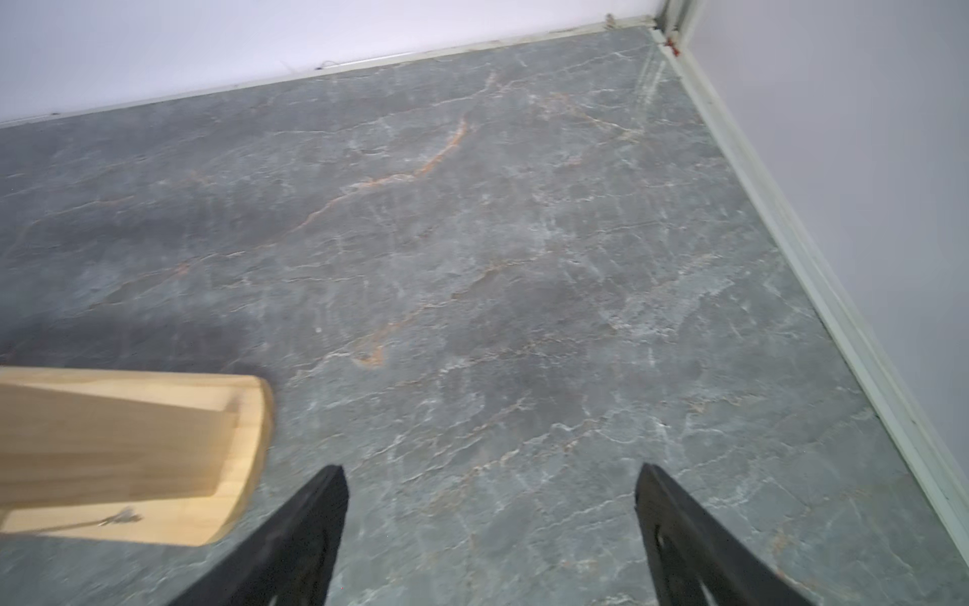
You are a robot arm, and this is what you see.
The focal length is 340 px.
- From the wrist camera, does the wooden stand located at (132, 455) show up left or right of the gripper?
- left
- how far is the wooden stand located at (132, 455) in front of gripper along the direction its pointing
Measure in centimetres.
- 4.1 centimeters
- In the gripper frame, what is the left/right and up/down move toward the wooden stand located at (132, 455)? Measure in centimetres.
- 15.8 centimeters left, then 3.9 centimeters down
